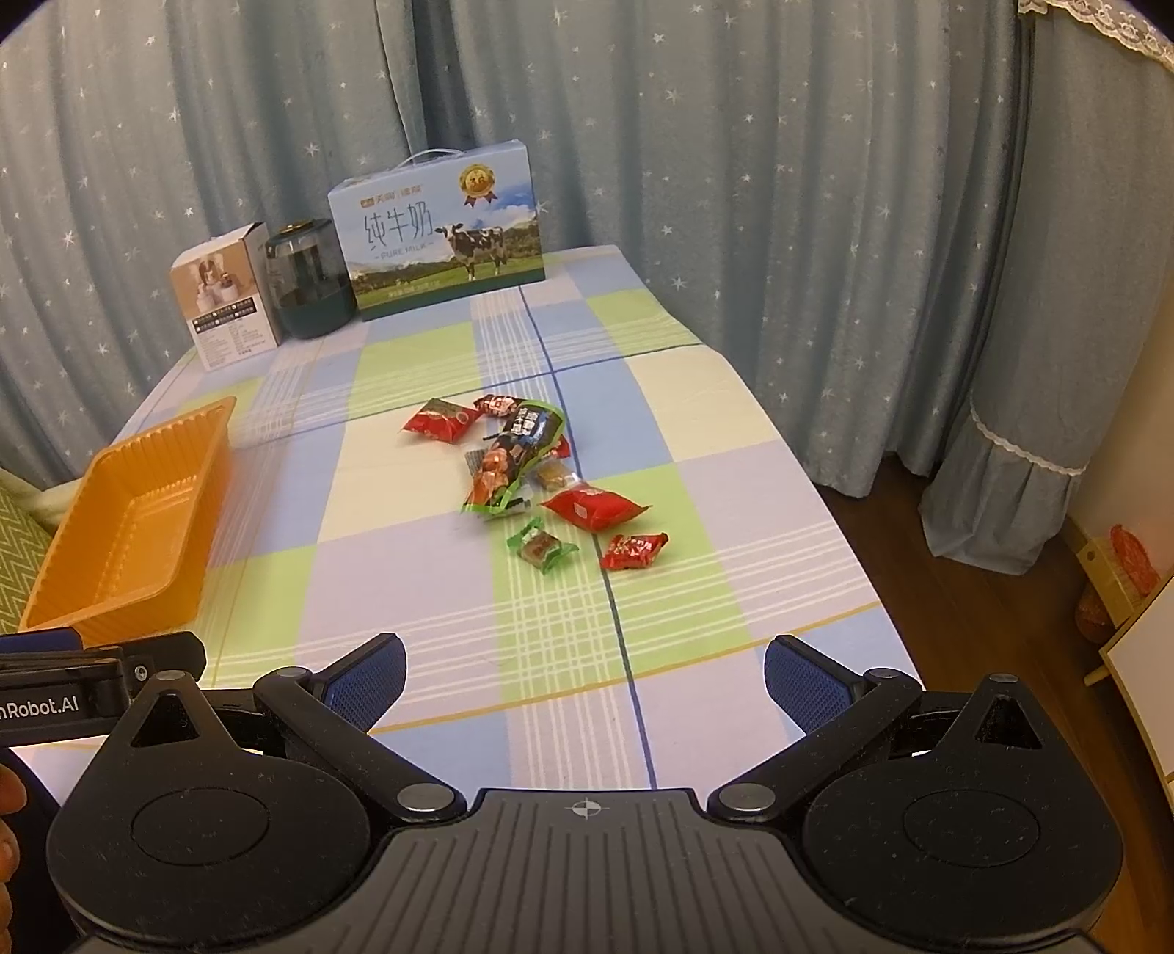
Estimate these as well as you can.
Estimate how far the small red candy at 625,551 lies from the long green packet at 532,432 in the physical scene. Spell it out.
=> Five inches.
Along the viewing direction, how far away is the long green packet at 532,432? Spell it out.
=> Seventeen inches.
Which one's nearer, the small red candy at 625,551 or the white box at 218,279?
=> The small red candy.
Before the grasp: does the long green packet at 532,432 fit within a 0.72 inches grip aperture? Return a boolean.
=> False
